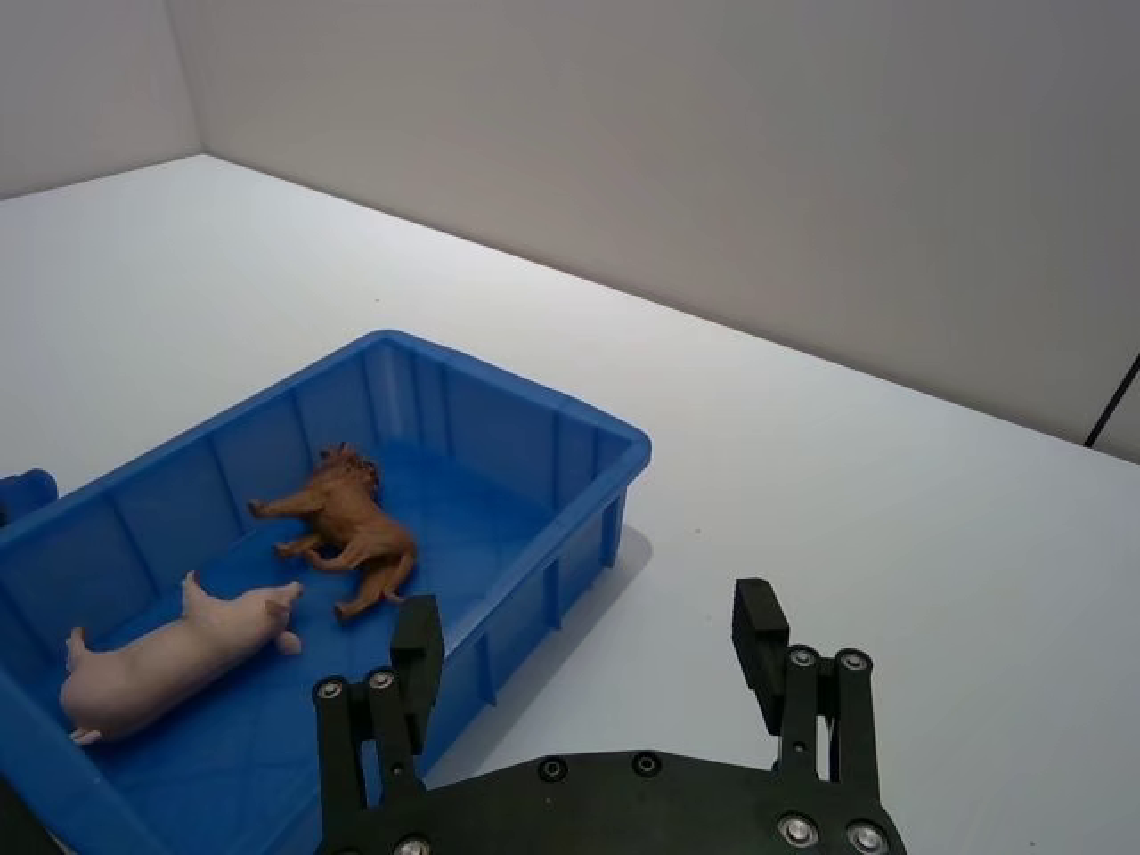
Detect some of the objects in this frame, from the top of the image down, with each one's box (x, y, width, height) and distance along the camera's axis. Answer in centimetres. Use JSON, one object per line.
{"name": "blue plastic object", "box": [0, 331, 650, 524], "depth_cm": 39.2}
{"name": "brown lion figurine", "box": [248, 444, 169, 178], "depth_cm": 34.0}
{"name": "pink pig figurine", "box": [61, 572, 242, 173], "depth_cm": 25.6}

